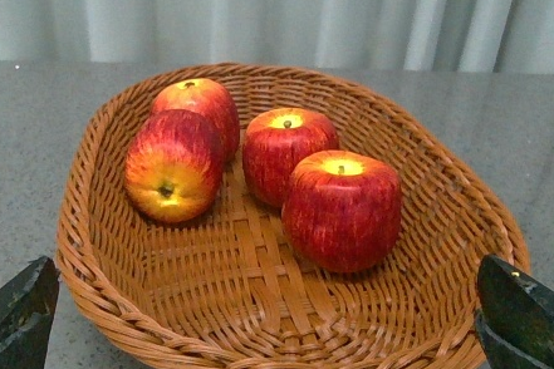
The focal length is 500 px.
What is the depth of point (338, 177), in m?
0.279
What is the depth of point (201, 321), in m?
0.269
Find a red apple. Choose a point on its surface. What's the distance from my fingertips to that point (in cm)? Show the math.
Where the fingertips would meet: at (258, 265), depth ≈ 10.2 cm
Red apple: at (173, 157), depth ≈ 31.1 cm
Forward = object depth - fingertip depth = 31.1 - 10.2 = 20.9 cm
Right of the fingertips ≈ -3.4 cm
Down from the fingertips ≈ -2.3 cm
Total distance = √(forward² + right² + down²) = √(20.9² + (-3.4)² + (-2.3)²) = 21.3 cm
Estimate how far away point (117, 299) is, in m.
0.204
